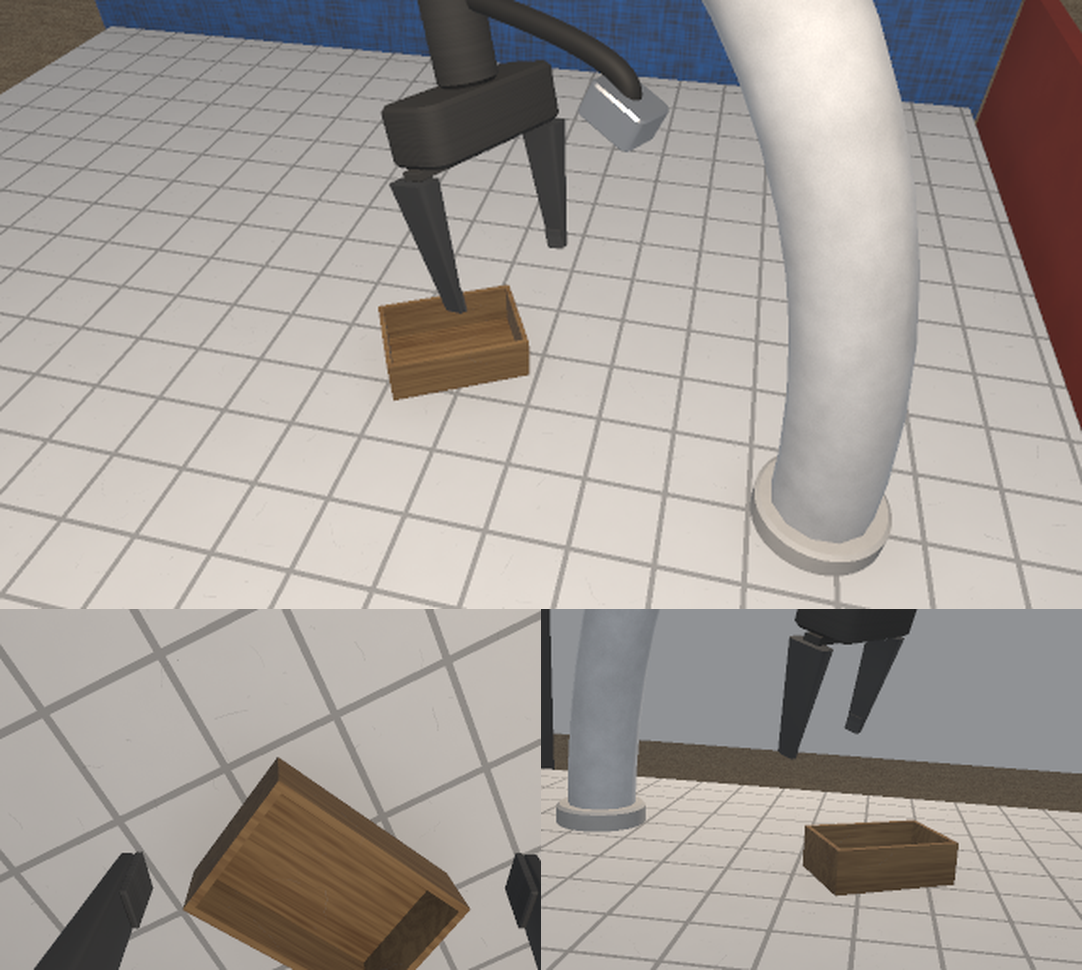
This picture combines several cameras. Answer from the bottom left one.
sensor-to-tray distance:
0.280 m
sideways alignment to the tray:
left 0.005 m
